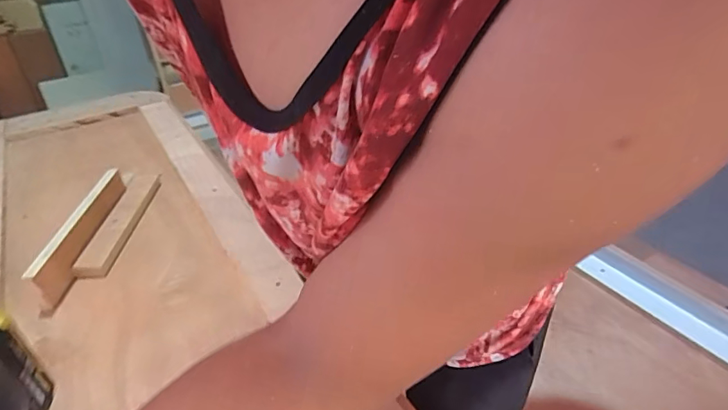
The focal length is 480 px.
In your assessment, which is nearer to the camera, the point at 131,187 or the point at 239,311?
the point at 239,311

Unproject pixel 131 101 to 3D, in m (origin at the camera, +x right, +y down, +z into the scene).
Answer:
(-0.629, -0.281, 1.309)

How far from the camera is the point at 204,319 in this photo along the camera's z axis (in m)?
0.66

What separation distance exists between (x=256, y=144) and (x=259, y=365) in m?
0.15

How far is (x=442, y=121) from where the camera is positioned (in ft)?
0.52

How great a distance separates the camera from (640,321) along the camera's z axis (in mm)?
1013

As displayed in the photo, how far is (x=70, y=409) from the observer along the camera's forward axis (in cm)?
56.2

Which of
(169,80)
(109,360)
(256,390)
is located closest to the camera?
(256,390)

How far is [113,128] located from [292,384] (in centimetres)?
114.6

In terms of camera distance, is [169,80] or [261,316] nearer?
[261,316]

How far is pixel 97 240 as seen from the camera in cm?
80.7

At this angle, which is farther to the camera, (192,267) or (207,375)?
(192,267)

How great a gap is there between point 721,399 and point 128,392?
95.6 cm

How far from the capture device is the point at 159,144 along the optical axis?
112.0 cm

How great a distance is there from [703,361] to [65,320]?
1.10 meters

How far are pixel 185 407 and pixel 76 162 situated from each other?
971mm

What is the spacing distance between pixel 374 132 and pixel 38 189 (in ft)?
3.45

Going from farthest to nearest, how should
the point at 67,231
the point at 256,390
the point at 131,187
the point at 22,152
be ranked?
the point at 22,152
the point at 131,187
the point at 67,231
the point at 256,390

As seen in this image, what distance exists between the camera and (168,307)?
27.56 inches

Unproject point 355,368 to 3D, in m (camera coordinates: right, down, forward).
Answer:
(-0.005, 0.091, 0.269)

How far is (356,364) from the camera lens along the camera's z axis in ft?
0.88

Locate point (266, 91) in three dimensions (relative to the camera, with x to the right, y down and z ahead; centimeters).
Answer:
(-4.8, -5.5, 23.6)

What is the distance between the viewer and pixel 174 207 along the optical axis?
3.005 feet
